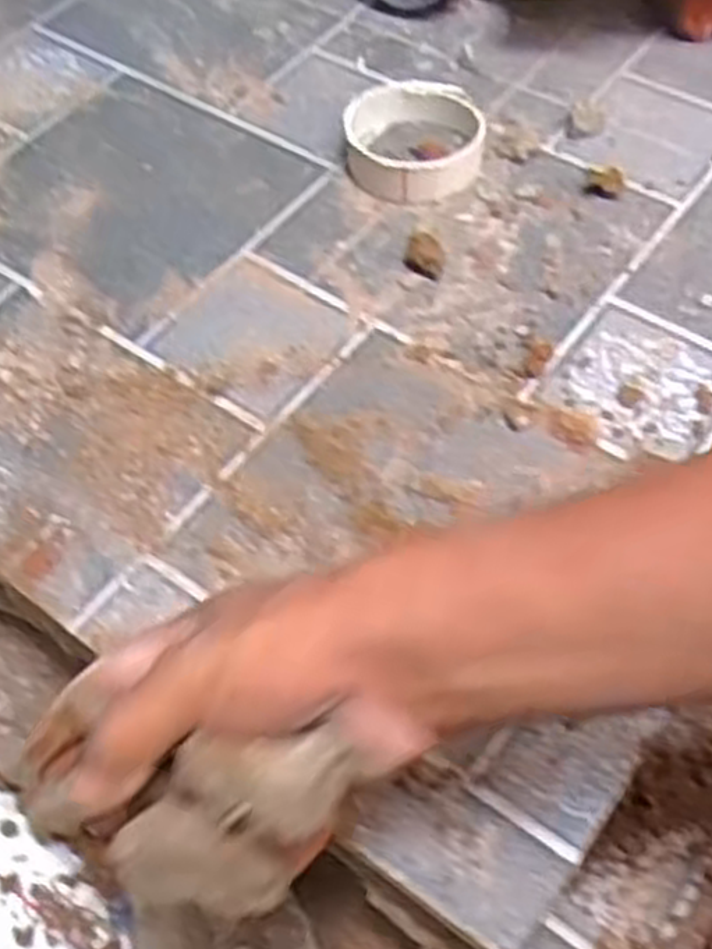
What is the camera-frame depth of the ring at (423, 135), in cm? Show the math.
Edge pixels: (343, 142), (486, 142)
Physical span across the view ≈ 9.4 cm
Span in pixels = 486 - 343 = 143 px
Focal length ≈ 1090 px
Depth = focal length · physical span / span in pixels = 1090 · 9.4 / 143 = 71.7 cm
